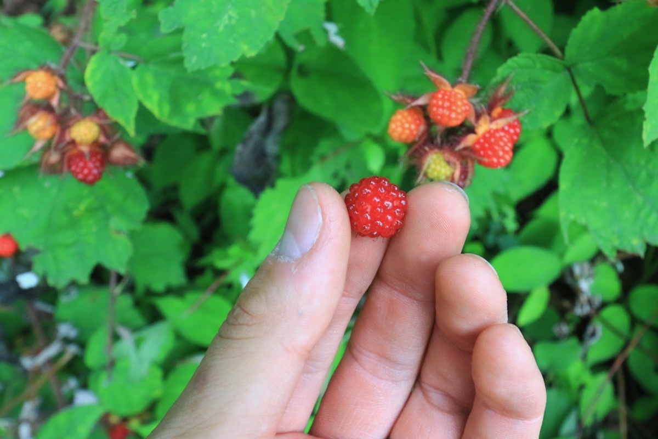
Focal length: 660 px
Input: what depth is the spot at pixel column 634, row 56 at
[cm] Just the number.
Output: 17.6
Input: What is the depth value of the berry cluster at column 455, row 131, in cm? Just the number.
Output: 18.1
Input: Along the viewing direction, how far away is the red raspberry at column 375, row 207, in cm? Just the number.
Output: 16.6
Input: Could you work out the distance between the berry cluster at column 455, row 131 and the red raspberry at column 375, row 207, in cm? Just the number.
Output: 3.4
